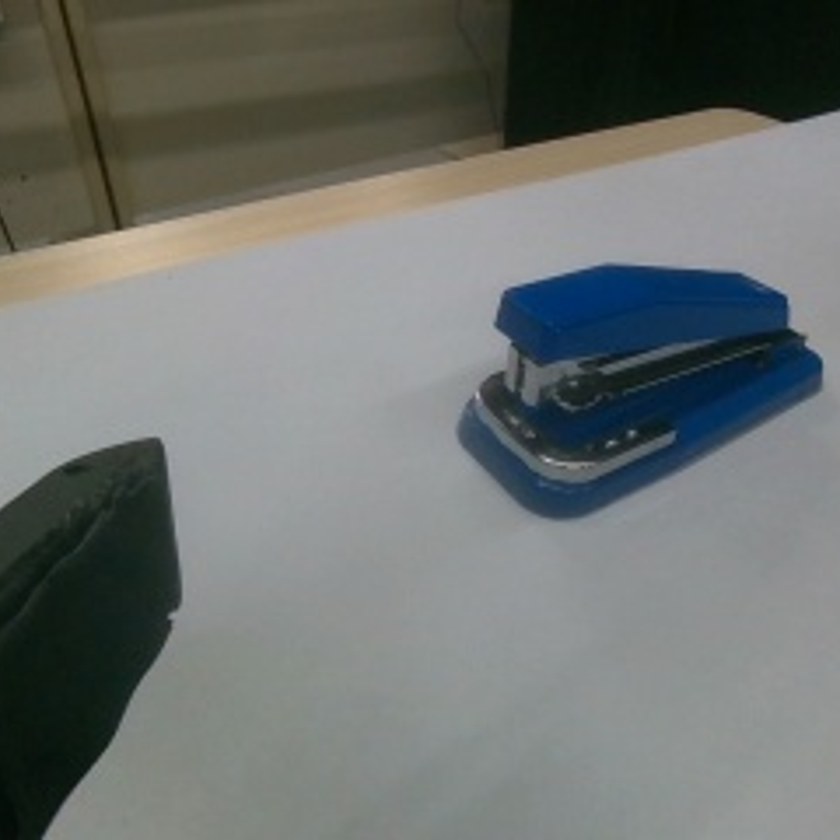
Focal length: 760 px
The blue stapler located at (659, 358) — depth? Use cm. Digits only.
24.3
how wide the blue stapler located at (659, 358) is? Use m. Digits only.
0.067
